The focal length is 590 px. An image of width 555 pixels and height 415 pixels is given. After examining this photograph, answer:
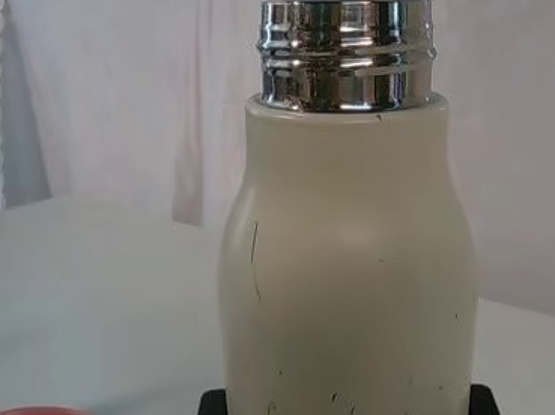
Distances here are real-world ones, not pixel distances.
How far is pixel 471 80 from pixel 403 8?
1.535ft

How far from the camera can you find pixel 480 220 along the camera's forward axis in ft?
1.86

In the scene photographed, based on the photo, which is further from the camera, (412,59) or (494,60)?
(494,60)

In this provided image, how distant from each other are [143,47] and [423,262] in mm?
745

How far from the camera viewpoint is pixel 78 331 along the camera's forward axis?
1.612 feet

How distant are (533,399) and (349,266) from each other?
33.6 cm

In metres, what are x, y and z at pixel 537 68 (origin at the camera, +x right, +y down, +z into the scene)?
(0.232, -0.124, 0.512)

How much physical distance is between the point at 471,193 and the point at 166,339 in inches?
12.44

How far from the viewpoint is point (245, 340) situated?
5.34 inches

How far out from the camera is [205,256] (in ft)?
2.15

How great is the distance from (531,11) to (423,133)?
46.4 centimetres

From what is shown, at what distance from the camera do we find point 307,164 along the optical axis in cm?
12.0

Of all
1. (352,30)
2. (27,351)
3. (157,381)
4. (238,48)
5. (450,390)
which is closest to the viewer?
(352,30)

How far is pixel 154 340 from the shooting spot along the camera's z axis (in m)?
0.47

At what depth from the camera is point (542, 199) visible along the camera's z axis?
52.9 cm

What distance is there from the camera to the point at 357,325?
0.403ft

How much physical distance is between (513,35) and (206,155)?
406 mm

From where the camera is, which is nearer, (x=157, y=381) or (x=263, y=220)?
(x=263, y=220)

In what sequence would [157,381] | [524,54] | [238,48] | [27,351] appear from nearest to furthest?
[157,381], [27,351], [524,54], [238,48]

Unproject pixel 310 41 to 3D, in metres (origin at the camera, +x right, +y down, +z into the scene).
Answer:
(0.007, -0.033, 0.118)

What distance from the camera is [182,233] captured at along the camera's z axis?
729 mm

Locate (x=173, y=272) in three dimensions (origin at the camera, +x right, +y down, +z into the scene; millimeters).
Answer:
(-104, 67, 611)

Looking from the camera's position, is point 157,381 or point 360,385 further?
point 157,381
